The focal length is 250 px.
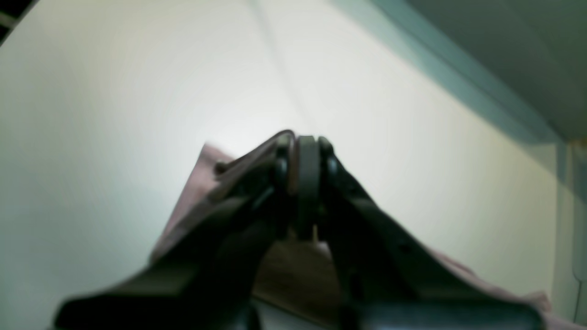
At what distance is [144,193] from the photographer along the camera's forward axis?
0.24 m

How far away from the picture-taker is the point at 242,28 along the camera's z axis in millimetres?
338

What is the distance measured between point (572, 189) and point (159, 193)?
31.05 inches

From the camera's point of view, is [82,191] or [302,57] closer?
[82,191]

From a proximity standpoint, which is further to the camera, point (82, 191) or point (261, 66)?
point (261, 66)

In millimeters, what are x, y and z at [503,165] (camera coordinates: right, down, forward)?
(388, -5, 466)

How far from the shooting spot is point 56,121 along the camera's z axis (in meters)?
0.23

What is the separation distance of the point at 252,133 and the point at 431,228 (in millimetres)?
287

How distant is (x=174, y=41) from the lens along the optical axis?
0.30 m

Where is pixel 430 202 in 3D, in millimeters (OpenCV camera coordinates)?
(198, 53, 373)

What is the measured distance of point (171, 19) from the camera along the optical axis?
30.5 cm

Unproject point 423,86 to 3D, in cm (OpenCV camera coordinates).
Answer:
(22.1, -14.4, 44.0)

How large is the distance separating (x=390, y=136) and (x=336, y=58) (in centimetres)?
14.6

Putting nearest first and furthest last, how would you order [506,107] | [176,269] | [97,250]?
[176,269], [97,250], [506,107]

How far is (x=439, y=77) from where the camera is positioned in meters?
0.47

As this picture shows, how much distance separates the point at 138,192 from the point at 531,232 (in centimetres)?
61.5

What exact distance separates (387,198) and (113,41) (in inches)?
15.06

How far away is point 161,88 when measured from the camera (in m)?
0.28

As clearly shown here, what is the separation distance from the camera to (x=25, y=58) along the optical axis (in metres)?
0.24

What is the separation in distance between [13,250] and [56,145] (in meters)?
0.10

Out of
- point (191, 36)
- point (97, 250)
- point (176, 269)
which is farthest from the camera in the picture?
point (191, 36)

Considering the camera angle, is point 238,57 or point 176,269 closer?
point 176,269

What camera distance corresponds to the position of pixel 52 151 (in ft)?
0.75
